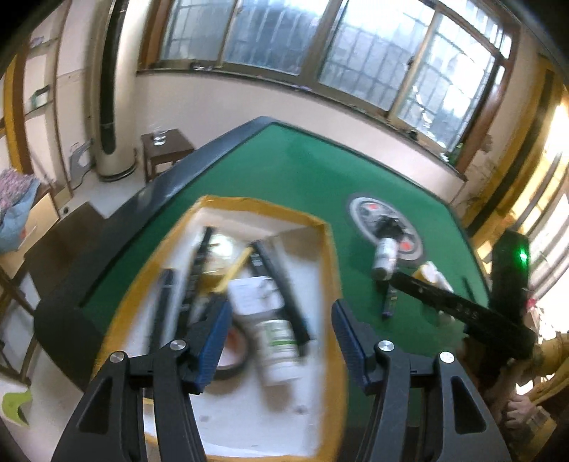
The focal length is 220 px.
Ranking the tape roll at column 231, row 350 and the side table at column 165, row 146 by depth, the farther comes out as the side table.
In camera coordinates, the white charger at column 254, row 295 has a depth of 20.9 centimeters.
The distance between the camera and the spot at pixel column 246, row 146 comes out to 51.7 centimeters.
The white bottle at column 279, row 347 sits 17.3 centimeters from the camera.
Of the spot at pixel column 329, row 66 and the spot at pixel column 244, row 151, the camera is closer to the spot at pixel column 244, row 151.
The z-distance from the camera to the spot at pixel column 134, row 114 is 125.2 centimeters.
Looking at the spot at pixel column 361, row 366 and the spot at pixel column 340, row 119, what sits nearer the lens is the spot at pixel column 361, row 366.
